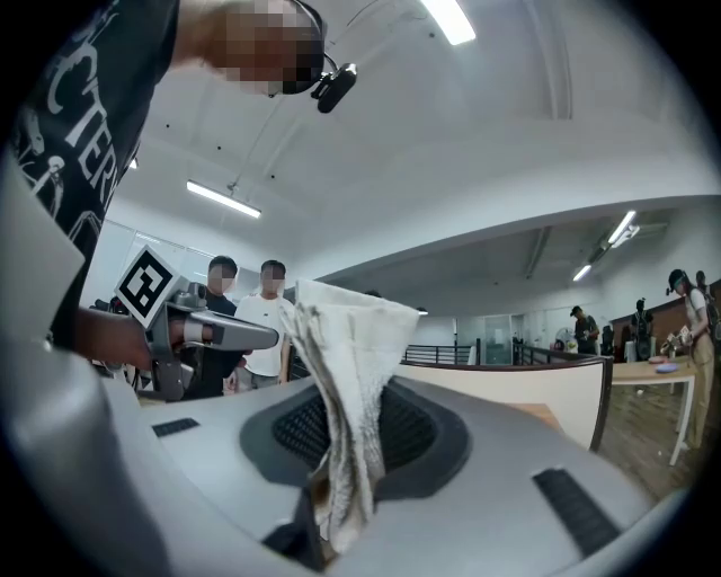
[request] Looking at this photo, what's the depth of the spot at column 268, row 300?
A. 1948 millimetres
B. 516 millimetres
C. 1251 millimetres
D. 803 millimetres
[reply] C. 1251 millimetres
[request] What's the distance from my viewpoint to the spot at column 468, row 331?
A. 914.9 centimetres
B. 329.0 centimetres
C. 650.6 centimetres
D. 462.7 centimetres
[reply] C. 650.6 centimetres
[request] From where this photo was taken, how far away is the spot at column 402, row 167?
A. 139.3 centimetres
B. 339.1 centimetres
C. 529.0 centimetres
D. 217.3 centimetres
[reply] D. 217.3 centimetres
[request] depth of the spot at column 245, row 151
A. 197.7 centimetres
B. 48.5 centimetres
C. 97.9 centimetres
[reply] A. 197.7 centimetres
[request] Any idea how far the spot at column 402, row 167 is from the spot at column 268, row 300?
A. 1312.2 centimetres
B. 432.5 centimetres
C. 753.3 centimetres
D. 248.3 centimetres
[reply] D. 248.3 centimetres
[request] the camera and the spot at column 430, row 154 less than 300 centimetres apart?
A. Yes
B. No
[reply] A. Yes
